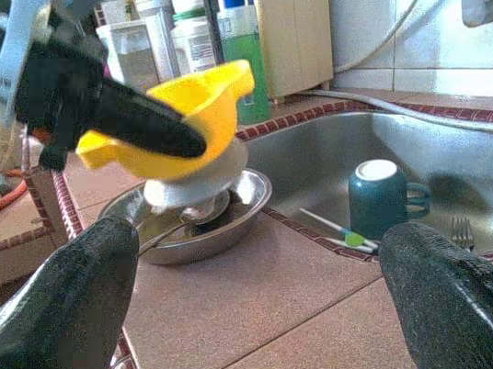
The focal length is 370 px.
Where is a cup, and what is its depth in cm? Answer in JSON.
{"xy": [380, 199], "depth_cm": 48.2}
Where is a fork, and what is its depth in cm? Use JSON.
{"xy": [462, 234], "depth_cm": 47.2}
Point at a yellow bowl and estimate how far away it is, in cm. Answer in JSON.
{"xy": [207, 110], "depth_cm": 24.5}
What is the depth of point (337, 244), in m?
0.26
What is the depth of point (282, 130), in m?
0.58
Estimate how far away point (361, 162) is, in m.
0.61
